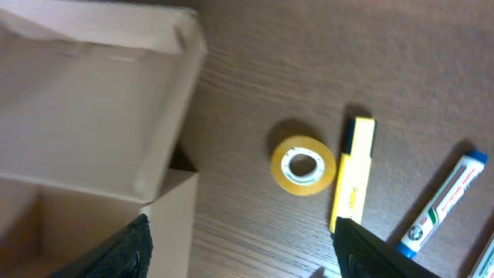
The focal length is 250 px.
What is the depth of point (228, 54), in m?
0.24
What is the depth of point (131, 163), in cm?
17.7
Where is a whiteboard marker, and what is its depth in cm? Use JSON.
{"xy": [468, 167], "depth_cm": 20.9}
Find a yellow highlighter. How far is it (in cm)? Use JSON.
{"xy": [353, 172], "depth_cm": 22.2}
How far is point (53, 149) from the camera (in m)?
0.19
